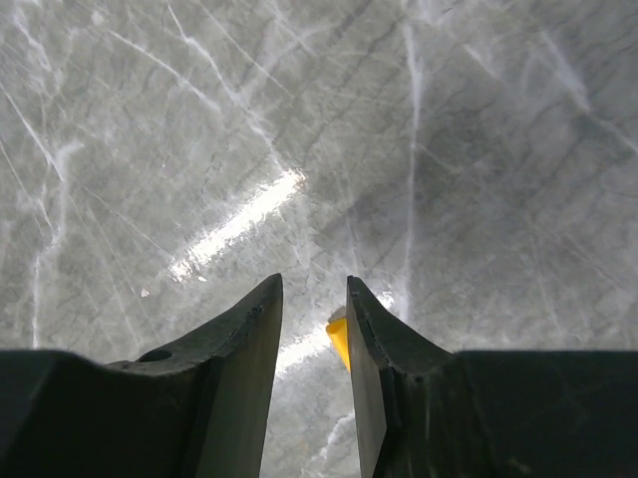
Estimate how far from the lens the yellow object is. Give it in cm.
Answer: ~18.1 cm.
